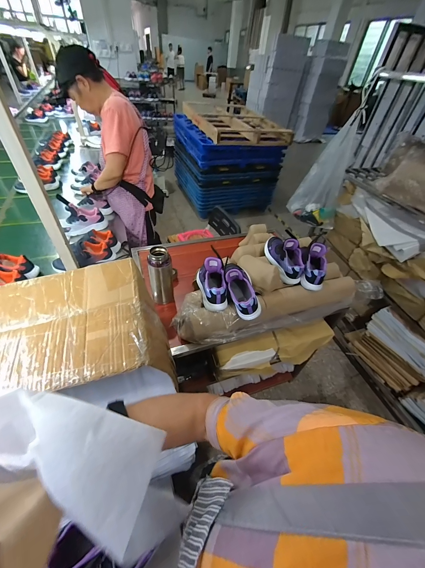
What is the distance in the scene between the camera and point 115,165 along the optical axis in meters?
1.09

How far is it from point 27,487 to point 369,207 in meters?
1.67

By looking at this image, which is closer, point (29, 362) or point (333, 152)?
point (29, 362)

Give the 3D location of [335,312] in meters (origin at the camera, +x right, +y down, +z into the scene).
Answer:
(0.529, 0.122, 0.995)

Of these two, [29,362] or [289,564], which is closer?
[289,564]

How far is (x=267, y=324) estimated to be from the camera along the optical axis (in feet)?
2.62

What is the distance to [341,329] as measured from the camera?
1.72 meters

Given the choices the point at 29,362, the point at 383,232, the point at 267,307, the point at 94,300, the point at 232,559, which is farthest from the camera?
the point at 383,232

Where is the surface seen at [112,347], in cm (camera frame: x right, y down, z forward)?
(-19.1, 12.0, 44.0)

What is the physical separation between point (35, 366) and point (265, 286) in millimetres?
609

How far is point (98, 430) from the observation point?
19.9 centimetres

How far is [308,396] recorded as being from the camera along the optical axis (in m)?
1.41

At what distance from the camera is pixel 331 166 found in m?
1.38

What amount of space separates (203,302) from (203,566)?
55.6 cm

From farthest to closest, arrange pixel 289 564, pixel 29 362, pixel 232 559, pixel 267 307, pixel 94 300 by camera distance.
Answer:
pixel 267 307 → pixel 94 300 → pixel 29 362 → pixel 232 559 → pixel 289 564

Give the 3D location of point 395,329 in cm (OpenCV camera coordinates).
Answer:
(104.0, 25.8, 131.6)

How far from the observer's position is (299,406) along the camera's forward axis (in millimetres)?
241

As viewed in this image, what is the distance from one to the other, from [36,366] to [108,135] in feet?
3.36

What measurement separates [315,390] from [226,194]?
2.13 meters

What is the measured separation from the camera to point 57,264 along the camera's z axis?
38.09 inches

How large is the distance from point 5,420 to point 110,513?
0.13 m

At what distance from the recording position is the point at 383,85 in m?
1.18

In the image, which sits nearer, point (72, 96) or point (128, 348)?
point (128, 348)
